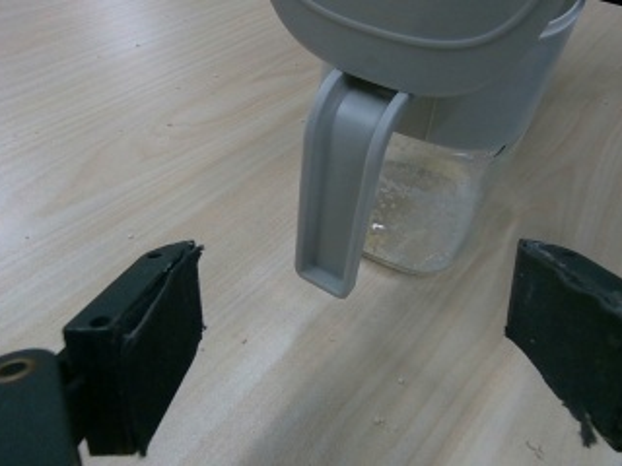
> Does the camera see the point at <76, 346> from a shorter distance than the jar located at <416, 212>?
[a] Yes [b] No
[a] Yes
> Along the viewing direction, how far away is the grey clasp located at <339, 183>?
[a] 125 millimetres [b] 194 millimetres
[a] 125 millimetres
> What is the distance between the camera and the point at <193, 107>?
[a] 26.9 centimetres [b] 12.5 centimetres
[a] 26.9 centimetres
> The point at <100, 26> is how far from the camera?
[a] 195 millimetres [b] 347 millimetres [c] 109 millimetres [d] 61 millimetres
[b] 347 millimetres
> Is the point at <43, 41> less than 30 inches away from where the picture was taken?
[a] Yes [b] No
[a] Yes
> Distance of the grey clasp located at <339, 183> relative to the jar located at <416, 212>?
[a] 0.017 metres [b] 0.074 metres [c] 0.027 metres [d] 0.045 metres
[d] 0.045 metres
